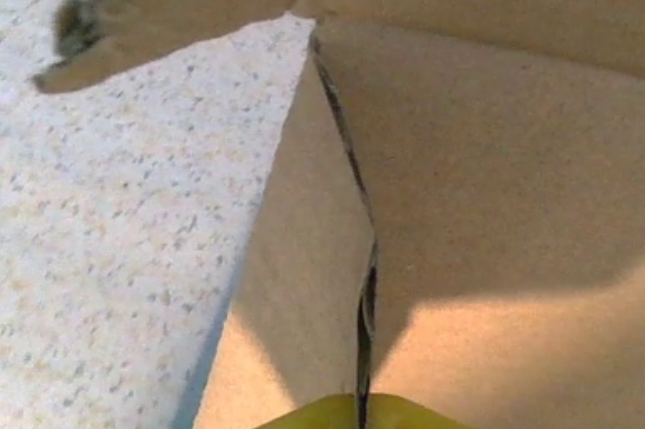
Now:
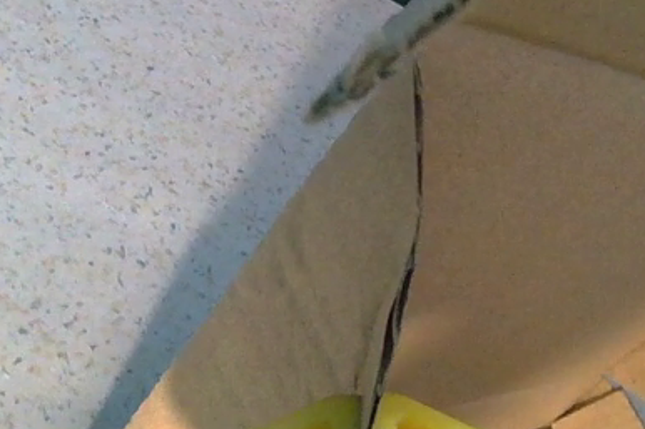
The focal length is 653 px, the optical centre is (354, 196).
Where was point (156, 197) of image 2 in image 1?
[201, 228]
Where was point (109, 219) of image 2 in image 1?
[152, 261]
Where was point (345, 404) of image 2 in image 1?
on the gripper
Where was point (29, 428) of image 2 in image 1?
out of view
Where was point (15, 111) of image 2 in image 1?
[47, 144]
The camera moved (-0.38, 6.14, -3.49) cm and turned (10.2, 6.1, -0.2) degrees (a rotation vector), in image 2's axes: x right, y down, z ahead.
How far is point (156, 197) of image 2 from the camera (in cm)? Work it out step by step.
Match in image 1: (201, 228)
Lens distortion: small
Without the rotation = (201, 228) rotated by (-10.2, -6.1, 0.2) degrees = (120, 349)
Shift in y = 349 - 197 = 152 px
Pixels from centre = 349 - 196 = 153 px
Depth = (focal length × move down - pixels from centre × move ahead) / shift = (653 × 6.14 - 153 × (-3.49)) / 152 = (4009.42 - (-533.97)) / 152 = 4543.39 / 152 = 29.9 cm
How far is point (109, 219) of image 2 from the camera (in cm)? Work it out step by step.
Match in image 1: (152, 261)
Lens distortion: small
Without the rotation = (152, 261) rotated by (-10.2, -6.1, 0.2) degrees = (63, 386)
Shift in y = 386 - 219 = 167 px
Pixels from centre = 386 - 196 = 190 px
Depth = (focal length × move down - pixels from centre × move ahead) / shift = (653 × 6.14 - 190 × (-3.49)) / 167 = (4009.42 - (-663.1)) / 167 = 4672.52 / 167 = 28.0 cm
